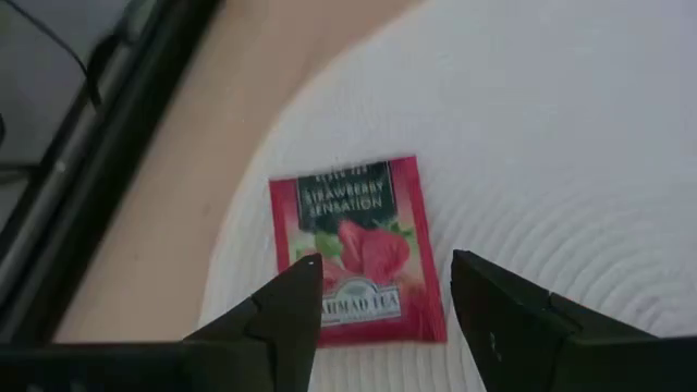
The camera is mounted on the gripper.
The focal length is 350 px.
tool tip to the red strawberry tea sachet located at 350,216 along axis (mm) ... 32
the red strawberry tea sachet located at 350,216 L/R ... left
